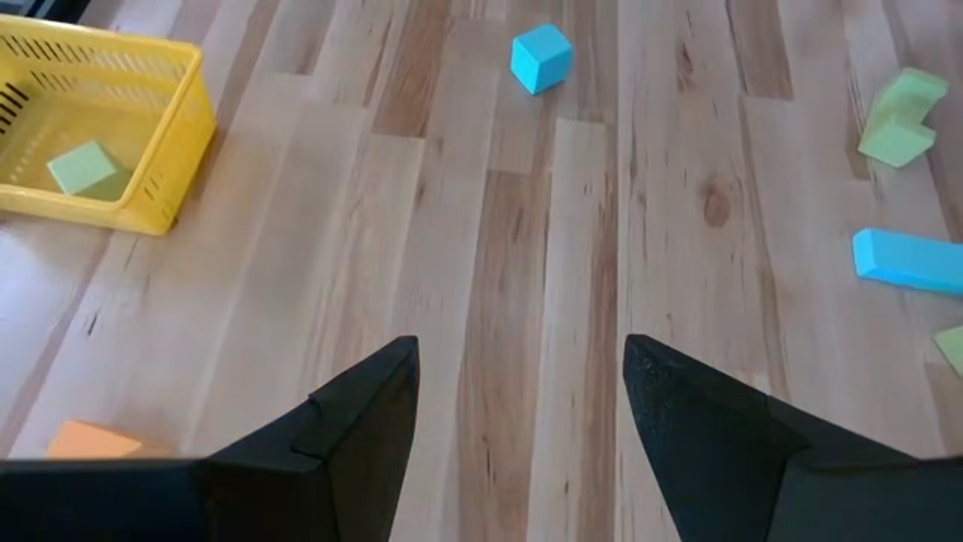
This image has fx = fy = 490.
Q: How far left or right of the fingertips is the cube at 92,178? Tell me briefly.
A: About 24.0 centimeters to the left.
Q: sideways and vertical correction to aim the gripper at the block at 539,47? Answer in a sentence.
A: It needs 2.7 centimeters to the right and 8.9 centimeters up.
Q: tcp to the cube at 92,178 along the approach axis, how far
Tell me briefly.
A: Roughly 18.6 centimeters ahead of the tips.
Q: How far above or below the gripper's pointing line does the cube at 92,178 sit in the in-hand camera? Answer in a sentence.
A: Move 1.3 centimeters up.
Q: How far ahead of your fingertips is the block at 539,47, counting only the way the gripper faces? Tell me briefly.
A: Around 27.4 centimeters to go.
